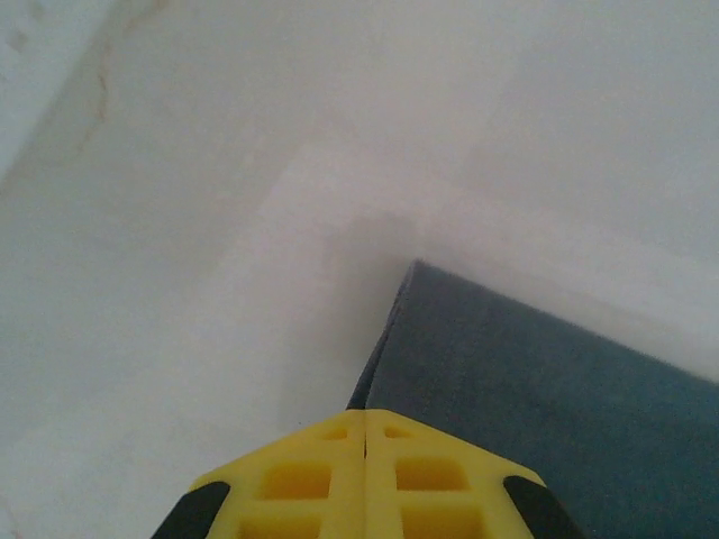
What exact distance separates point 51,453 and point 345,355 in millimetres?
98

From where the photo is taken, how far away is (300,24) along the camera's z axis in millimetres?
129

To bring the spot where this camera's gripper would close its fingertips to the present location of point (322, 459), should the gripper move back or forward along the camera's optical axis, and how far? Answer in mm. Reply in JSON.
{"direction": "back", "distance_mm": 22}

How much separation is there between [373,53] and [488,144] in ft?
0.141

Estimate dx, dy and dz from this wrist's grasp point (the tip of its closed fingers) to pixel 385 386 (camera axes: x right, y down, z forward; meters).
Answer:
(0.006, 0.001, 0.040)

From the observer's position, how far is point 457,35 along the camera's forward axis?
0.129 metres

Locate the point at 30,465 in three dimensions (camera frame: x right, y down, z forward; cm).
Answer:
(-10.4, 6.2, 13.8)

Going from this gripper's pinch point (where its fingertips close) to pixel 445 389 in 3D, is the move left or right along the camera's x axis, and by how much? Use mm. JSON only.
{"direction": "right", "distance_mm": 24}

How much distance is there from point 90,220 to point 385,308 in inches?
3.69

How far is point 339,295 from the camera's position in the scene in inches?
5.25

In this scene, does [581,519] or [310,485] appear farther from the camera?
[581,519]

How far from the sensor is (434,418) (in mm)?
134

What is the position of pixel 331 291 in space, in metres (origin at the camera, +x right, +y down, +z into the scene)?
(-0.008, 0.007, 0.133)

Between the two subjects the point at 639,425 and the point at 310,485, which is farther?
the point at 639,425

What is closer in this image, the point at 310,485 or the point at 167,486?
the point at 310,485

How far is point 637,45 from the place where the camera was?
0.420 ft

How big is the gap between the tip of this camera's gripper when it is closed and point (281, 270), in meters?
0.058

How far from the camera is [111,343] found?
5.33 inches

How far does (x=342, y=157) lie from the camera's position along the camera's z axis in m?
0.131

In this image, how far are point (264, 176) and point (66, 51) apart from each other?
2.46 inches

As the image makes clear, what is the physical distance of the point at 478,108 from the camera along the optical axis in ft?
0.425

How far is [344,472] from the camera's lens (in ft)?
0.220

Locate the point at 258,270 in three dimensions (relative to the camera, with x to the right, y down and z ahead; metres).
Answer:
(-0.030, 0.000, 0.133)

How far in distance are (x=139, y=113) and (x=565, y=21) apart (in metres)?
0.129

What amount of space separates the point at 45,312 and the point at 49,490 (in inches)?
2.22
